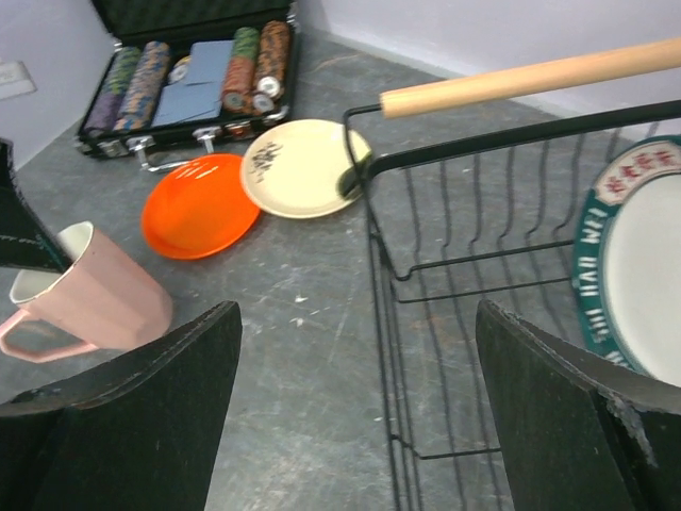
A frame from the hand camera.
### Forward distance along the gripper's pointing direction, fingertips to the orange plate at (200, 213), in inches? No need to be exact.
12 inches

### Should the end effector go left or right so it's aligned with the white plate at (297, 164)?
left

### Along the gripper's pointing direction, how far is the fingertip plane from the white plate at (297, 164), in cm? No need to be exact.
35 centimeters

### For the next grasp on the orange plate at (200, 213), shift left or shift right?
left

